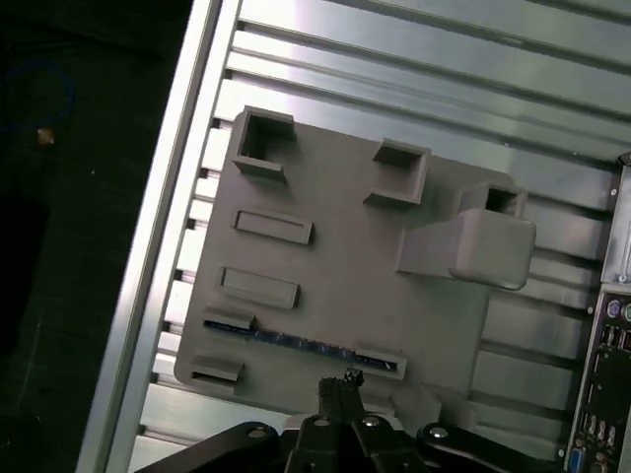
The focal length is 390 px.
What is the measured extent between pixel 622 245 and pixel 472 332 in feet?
0.428

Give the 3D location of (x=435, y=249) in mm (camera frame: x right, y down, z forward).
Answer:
(61, 4, 198)

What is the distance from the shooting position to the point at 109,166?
1118 millimetres

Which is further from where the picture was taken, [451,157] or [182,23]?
[182,23]

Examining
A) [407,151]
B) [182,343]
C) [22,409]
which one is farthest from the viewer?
[22,409]

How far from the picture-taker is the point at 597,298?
29.9 cm

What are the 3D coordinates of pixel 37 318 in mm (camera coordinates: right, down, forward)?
(-782, 218, 1093)

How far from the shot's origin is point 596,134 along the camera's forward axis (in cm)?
30.5

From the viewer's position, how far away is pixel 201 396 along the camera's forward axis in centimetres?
29.2

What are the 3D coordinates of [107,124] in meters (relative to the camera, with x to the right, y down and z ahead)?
(-0.598, -0.340, 1.124)

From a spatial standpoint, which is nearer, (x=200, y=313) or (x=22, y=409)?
(x=200, y=313)

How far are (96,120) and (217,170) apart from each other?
1039mm

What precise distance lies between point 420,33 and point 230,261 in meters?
0.231

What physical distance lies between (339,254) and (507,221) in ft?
0.489

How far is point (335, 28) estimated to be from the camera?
0.999 feet

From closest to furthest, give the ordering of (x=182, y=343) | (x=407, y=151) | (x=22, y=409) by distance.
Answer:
(x=407, y=151), (x=182, y=343), (x=22, y=409)

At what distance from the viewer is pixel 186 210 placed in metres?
0.297

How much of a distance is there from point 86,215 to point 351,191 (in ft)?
3.496

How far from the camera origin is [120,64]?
3.711 feet

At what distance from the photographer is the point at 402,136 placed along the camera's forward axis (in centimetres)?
30.1

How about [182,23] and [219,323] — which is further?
[182,23]

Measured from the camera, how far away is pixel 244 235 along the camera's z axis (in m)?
0.290

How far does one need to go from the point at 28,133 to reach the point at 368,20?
1.203 metres
